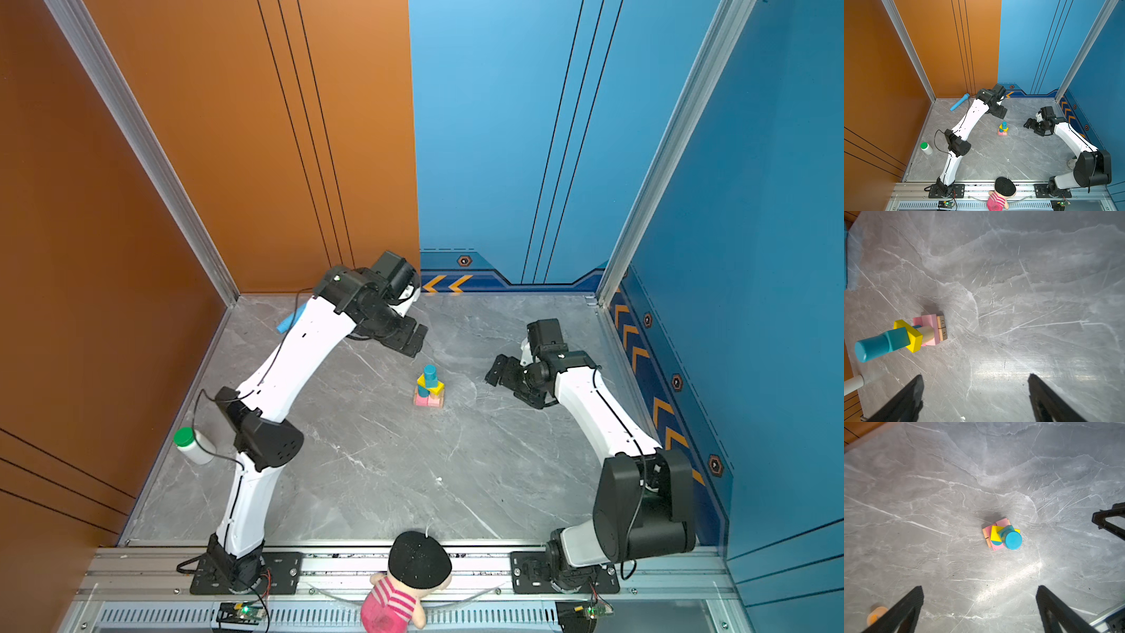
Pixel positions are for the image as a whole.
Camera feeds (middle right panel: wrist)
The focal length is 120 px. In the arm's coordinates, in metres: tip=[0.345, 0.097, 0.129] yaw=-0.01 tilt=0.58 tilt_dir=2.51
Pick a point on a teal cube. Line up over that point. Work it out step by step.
Teal cube: pixel (898, 339)
Spot straight below the gripper: (1008, 335)
Offset right in the image ~ -0.155 m
Offset up in the image ~ -0.003 m
Image right, in the arm's axes = (cos(yaw), sin(yaw)) = (cos(-0.01), sin(-0.01)) = (1.000, -0.010)
Image up, in the arm's axes = (-sin(yaw), cos(yaw)) = (0.010, 1.000)
Move = offset right * image right + offset up * image up = -0.155 * (1.000, -0.010) + (-0.003) * (0.010, 1.000) = (-0.155, -0.001) m
Target = tip + move = (0.345, 0.097) + (-0.155, -0.001) = (0.190, 0.096) m
Length of the move = sqrt((-0.155)**2 + (-0.001)**2) = 0.155 m
Lined up before the move (within 0.02 m)? 0.155 >= 0.02, so no
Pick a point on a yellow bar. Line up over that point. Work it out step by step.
Yellow bar: pixel (913, 336)
Spot straight below the gripper: (1008, 335)
Offset right in the image ~ -0.141 m
Offset up in the image ~ -0.002 m
Image right, in the arm's axes = (cos(yaw), sin(yaw)) = (cos(-0.01), sin(-0.01)) = (1.000, -0.010)
Image up, in the arm's axes = (-sin(yaw), cos(yaw)) = (0.010, 1.000)
Move = offset right * image right + offset up * image up = -0.141 * (1.000, -0.010) + (-0.002) * (0.010, 1.000) = (-0.141, -0.001) m
Target = tip + move = (0.345, 0.097) + (-0.141, -0.001) = (0.204, 0.096) m
Length of the move = sqrt((-0.141)**2 + (-0.001)**2) = 0.141 m
Lined up before the move (within 0.02 m)? 0.141 >= 0.02, so no
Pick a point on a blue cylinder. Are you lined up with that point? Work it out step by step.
Blue cylinder: pixel (871, 346)
Spot straight below the gripper: (1008, 335)
Offset right in the image ~ -0.158 m
Offset up in the image ~ -0.002 m
Image right, in the arm's axes = (cos(yaw), sin(yaw)) = (cos(-0.01), sin(-0.01)) = (1.000, -0.010)
Image up, in the arm's axes = (-sin(yaw), cos(yaw)) = (0.010, 1.000)
Move = offset right * image right + offset up * image up = -0.158 * (1.000, -0.010) + (-0.002) * (0.010, 1.000) = (-0.158, 0.000) m
Target = tip + move = (0.345, 0.097) + (-0.158, 0.000) = (0.187, 0.097) m
Length of the move = sqrt((-0.158)**2 + 0.000**2) = 0.158 m
Lined up (within 0.02 m)? 0.158 >= 0.02, so no
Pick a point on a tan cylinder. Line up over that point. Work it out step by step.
Tan cylinder: pixel (928, 332)
Spot straight below the gripper: (1008, 335)
Offset right in the image ~ -0.142 m
Offset up in the image ~ -0.003 m
Image right, in the arm's axes = (cos(yaw), sin(yaw)) = (cos(-0.01), sin(-0.01)) = (1.000, -0.010)
Image up, in the arm's axes = (-sin(yaw), cos(yaw)) = (0.010, 1.000)
Move = offset right * image right + offset up * image up = -0.142 * (1.000, -0.010) + (-0.003) * (0.010, 1.000) = (-0.142, -0.002) m
Target = tip + move = (0.345, 0.097) + (-0.142, -0.002) = (0.203, 0.095) m
Length of the move = sqrt((-0.142)**2 + (-0.002)**2) = 0.142 m
Lined up before the move (within 0.02 m)? 0.142 >= 0.02, so no
